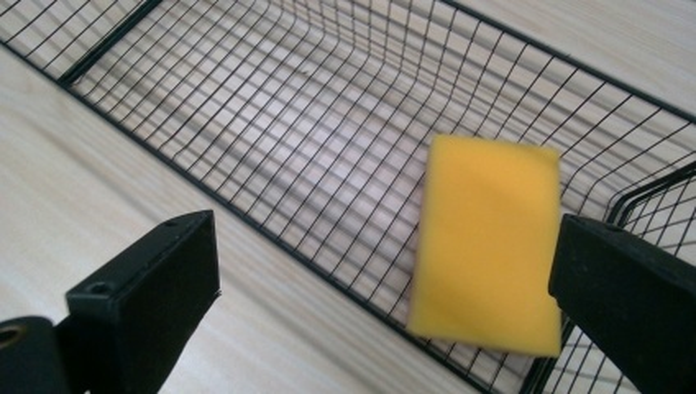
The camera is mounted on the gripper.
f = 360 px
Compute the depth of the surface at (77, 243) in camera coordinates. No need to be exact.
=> 222 mm.
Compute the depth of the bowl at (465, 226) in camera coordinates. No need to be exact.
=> I don't see the bowl anywhere in the frame.
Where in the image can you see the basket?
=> (247, 115)
